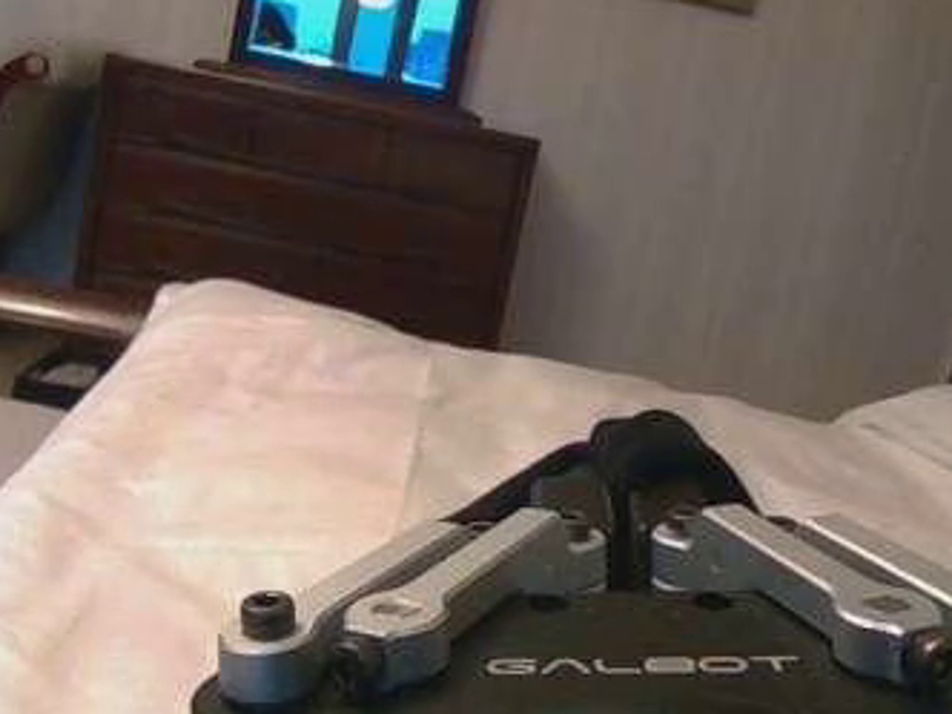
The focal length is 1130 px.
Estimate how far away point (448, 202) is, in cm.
295.8
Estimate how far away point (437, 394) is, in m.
1.252
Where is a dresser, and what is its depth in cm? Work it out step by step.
Pixel: (379, 207)
Edges: (94, 168), (517, 232)
Apparent size = √((517 - 94)² + (232 - 168)²) = 428 px
Real size ≈ 108.8 cm
Depth = focal length · real size / apparent size = 1130 · 108.8 / 428 = 287.3 cm
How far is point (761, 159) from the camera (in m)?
3.513
